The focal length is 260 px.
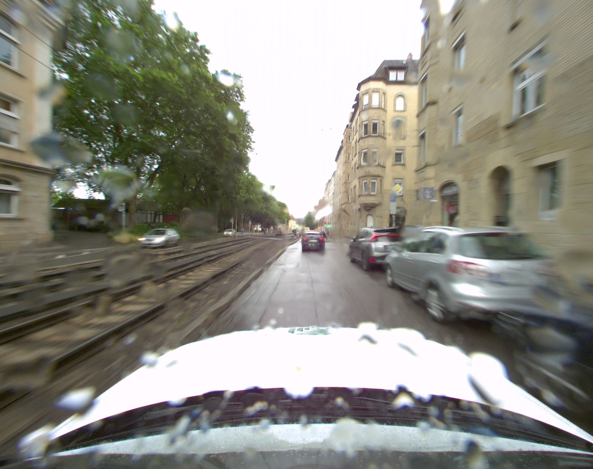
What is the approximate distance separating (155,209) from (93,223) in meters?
11.7

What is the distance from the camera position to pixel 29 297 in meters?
5.77

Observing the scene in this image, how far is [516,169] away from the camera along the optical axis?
8060 millimetres

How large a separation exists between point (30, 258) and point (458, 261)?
1755cm

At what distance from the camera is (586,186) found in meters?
6.00

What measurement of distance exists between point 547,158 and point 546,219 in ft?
5.58

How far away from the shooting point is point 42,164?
16255 mm

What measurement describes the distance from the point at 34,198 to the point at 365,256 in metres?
19.3

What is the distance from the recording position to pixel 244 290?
6350 millimetres

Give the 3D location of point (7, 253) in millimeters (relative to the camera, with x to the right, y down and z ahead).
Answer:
(-14139, 916, 13359)

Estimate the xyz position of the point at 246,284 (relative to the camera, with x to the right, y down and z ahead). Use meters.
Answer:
(-1.30, 1.31, 6.96)

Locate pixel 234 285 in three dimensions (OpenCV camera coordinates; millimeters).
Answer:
(-1589, 1286, 6795)

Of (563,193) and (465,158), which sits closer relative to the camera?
(563,193)

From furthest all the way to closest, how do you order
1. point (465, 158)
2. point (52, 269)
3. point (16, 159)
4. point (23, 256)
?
point (16, 159) > point (23, 256) > point (465, 158) > point (52, 269)

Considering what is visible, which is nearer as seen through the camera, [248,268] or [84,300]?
[84,300]

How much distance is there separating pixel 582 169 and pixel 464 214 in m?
4.91

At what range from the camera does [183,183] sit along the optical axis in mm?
37492

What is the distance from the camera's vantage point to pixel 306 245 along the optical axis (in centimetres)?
1773

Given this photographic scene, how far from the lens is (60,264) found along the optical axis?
34.6 feet

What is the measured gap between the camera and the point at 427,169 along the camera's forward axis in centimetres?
1392

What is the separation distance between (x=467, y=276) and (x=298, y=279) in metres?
4.82

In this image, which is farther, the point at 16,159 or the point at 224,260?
the point at 16,159

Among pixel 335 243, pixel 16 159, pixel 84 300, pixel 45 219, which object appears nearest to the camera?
pixel 84 300
